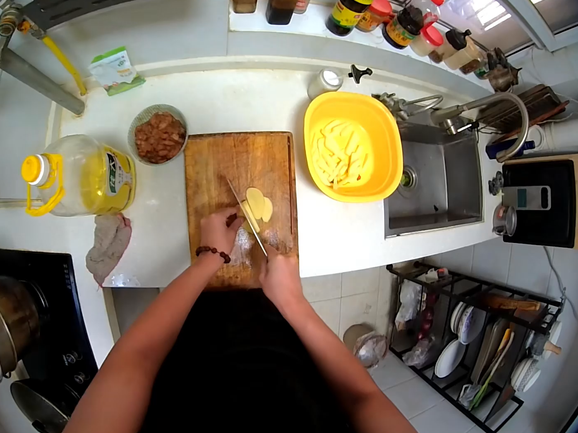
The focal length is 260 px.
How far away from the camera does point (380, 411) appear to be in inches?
10.82

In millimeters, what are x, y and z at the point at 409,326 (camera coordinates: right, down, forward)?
(954, 841, 1673)

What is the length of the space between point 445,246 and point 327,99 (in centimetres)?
68.3

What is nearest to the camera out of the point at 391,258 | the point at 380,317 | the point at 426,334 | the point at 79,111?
the point at 79,111

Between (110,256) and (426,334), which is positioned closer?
(110,256)

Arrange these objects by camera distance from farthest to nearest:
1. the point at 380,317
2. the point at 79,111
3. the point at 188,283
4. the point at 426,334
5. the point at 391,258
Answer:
1. the point at 380,317
2. the point at 426,334
3. the point at 391,258
4. the point at 79,111
5. the point at 188,283

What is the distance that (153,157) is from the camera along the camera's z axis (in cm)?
52.5

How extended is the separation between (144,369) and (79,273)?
466mm

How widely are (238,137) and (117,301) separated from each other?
2.350ft

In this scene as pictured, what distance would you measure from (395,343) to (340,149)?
59.70 inches

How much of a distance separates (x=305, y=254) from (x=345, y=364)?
0.34m

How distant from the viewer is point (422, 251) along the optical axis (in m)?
0.78

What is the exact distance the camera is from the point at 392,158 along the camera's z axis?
64.0 centimetres

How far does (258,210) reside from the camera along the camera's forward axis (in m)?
0.60

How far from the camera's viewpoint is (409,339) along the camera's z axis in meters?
1.67

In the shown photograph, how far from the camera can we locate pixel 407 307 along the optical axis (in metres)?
1.37

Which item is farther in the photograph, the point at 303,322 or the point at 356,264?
the point at 356,264

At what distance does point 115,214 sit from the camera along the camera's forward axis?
51.9 cm

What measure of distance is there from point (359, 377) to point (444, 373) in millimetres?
1170

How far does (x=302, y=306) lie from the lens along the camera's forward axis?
44.5cm

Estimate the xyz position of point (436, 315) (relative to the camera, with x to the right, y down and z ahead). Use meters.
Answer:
(0.953, 0.617, 1.327)

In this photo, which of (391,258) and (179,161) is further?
(391,258)

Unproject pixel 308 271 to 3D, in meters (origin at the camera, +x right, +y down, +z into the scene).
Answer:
(0.055, 0.147, 0.677)
